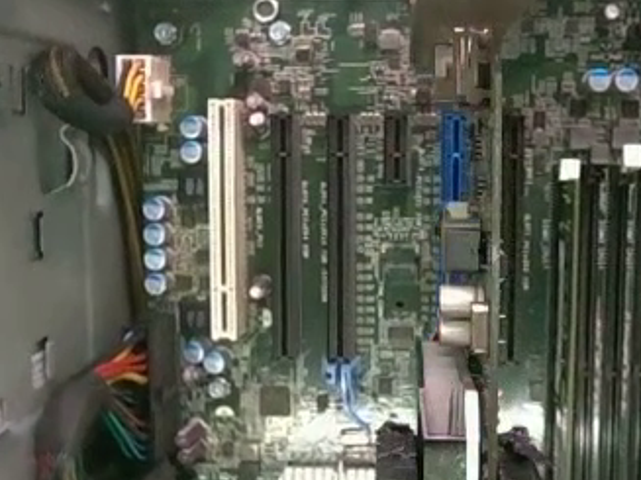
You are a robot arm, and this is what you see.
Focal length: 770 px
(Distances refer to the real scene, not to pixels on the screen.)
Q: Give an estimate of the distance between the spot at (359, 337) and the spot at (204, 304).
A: They're about 5.8 cm apart.
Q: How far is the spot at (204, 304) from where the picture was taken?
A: The camera is 29.3 cm from the spot at (204, 304).
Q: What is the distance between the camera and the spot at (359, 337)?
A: Around 28.8 cm.
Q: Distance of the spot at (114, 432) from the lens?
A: Somewhere near 26.9 cm.
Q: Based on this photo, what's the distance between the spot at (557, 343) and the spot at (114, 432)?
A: Around 15.7 cm, point to point.
